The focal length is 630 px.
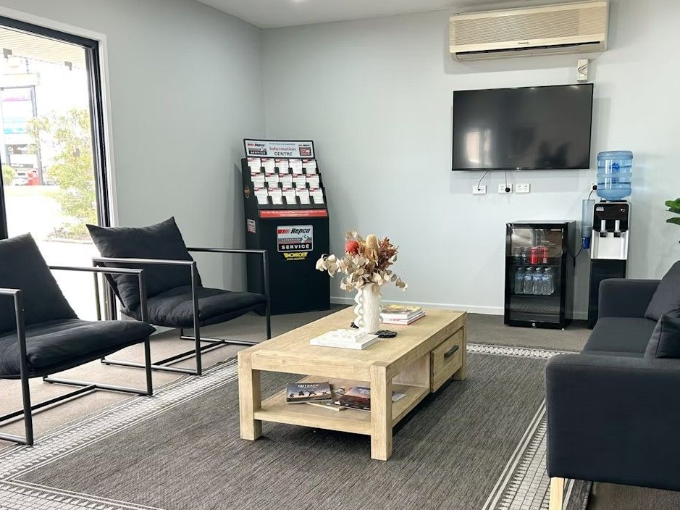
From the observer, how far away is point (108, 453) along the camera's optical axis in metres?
2.81

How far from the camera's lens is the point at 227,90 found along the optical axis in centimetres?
586

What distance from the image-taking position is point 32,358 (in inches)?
113

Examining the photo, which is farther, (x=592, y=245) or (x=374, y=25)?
(x=374, y=25)

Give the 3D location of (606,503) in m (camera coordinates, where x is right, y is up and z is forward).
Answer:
(0.97, -0.91, 2.26)

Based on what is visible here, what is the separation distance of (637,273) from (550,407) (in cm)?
364

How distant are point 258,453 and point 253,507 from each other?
48cm

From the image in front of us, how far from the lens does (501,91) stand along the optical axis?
5.39 metres

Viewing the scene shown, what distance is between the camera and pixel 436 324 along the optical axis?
3.44 meters

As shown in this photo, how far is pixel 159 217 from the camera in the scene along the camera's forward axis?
16.6 ft

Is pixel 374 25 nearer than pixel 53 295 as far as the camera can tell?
No

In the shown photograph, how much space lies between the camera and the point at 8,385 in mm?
3841

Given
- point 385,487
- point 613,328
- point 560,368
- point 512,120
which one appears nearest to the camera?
point 560,368

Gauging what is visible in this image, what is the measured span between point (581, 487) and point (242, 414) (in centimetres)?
147

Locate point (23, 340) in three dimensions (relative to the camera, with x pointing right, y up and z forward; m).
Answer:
(-1.38, -0.37, 2.82)

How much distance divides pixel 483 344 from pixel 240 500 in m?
2.68

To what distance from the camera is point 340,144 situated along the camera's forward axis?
618 cm

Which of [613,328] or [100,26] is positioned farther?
[100,26]

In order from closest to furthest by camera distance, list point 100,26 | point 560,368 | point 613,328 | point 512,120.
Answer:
point 560,368, point 613,328, point 100,26, point 512,120

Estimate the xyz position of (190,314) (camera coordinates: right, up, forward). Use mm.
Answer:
(-904, -361, 3870)

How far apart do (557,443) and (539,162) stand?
368 centimetres

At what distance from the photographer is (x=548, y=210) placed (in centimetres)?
541

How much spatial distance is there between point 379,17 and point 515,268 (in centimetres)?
264
